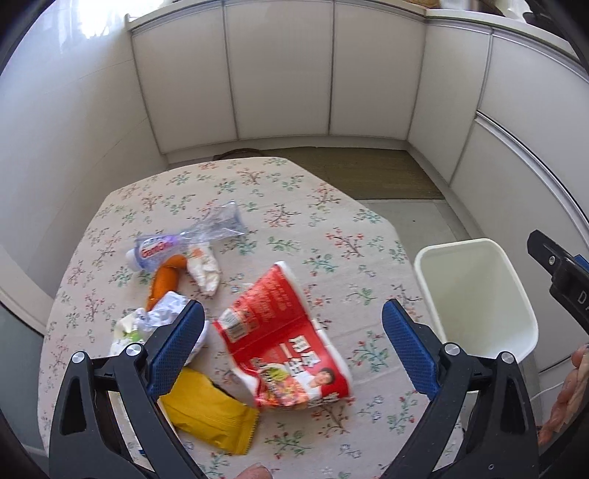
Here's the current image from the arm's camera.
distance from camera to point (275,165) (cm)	43.1
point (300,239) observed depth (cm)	31.4
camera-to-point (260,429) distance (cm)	16.1
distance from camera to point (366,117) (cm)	86.4
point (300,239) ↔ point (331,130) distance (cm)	78.9
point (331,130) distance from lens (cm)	91.6
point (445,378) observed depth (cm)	5.0
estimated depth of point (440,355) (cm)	6.1
